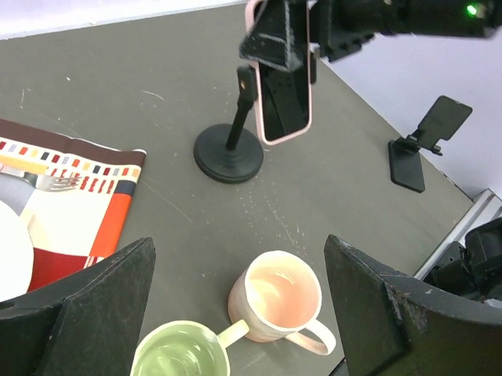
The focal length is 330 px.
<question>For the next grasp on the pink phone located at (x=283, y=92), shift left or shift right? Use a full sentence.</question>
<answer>The pink phone located at (x=283, y=92) is positioned to the gripper's right.</answer>
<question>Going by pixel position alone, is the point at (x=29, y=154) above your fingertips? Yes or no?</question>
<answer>Yes.</answer>
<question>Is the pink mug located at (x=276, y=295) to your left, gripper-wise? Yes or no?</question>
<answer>No.</answer>
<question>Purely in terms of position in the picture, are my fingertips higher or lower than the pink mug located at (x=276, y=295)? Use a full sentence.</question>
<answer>In the picture, the fingertips appear higher than the pink mug located at (x=276, y=295).</answer>
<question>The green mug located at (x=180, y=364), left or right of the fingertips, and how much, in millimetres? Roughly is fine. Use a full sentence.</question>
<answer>For the fingers to line up with the green mug located at (x=180, y=364), the hand should shift 62 mm left.</answer>
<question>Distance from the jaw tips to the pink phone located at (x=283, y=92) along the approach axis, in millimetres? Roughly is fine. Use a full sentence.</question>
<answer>For the fingertips to be even with the pink phone located at (x=283, y=92), the arm must advance 244 mm.</answer>
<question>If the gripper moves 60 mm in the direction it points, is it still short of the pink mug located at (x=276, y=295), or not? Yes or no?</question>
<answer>Yes.</answer>
